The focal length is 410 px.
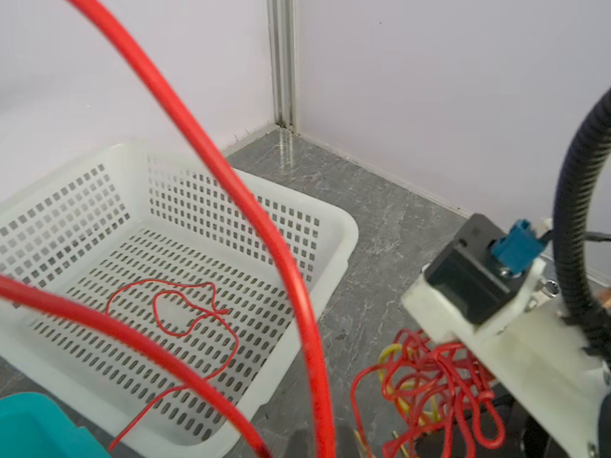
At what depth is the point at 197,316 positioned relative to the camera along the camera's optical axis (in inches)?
17.95

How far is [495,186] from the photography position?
0.599 metres

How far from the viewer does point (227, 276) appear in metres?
0.494

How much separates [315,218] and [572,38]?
0.347 metres

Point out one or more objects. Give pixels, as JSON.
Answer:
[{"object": "red cable", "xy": [154, 80]}]

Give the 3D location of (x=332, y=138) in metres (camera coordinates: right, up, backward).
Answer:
(0.052, 0.159, -0.766)

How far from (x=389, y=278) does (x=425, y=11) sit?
339mm

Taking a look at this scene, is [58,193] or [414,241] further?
[414,241]

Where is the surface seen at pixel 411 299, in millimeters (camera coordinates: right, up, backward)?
(47, -29, -184)

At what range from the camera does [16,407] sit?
283 mm

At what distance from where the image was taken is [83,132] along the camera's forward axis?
21.50 inches

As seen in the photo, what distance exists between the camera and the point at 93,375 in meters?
0.408

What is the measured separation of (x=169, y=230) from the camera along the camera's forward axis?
0.547m

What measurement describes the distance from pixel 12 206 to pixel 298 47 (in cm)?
49.2

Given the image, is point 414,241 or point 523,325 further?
point 414,241

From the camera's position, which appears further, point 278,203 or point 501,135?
point 501,135

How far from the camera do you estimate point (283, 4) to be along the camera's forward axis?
2.194 ft

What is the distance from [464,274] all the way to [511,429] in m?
0.073
